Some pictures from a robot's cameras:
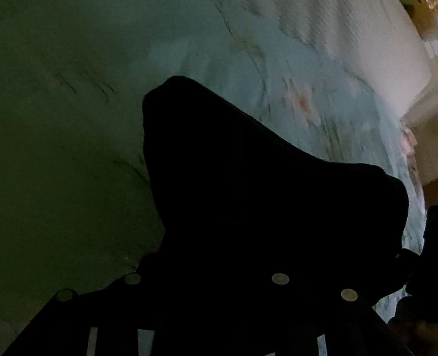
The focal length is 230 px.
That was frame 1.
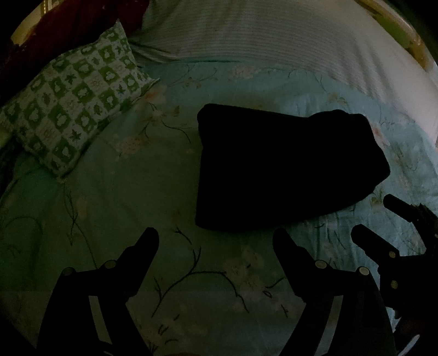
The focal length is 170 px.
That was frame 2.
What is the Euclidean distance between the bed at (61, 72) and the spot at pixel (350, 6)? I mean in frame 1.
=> 54.4 cm
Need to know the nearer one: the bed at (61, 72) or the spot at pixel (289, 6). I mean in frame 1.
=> the bed at (61, 72)
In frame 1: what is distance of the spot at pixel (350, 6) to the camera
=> 33.7 cm
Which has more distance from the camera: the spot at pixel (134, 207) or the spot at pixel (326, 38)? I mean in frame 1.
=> the spot at pixel (326, 38)
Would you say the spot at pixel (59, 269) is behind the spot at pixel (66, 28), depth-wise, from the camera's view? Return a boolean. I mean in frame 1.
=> false
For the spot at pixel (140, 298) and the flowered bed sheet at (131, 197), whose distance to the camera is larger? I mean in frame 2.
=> the flowered bed sheet at (131, 197)
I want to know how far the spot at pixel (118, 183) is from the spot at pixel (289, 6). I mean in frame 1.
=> 42.4 cm
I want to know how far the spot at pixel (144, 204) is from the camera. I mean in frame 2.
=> 19.1 cm
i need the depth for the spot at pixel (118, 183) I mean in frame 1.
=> 19.4 cm
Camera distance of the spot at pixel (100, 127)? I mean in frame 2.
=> 26.2 cm
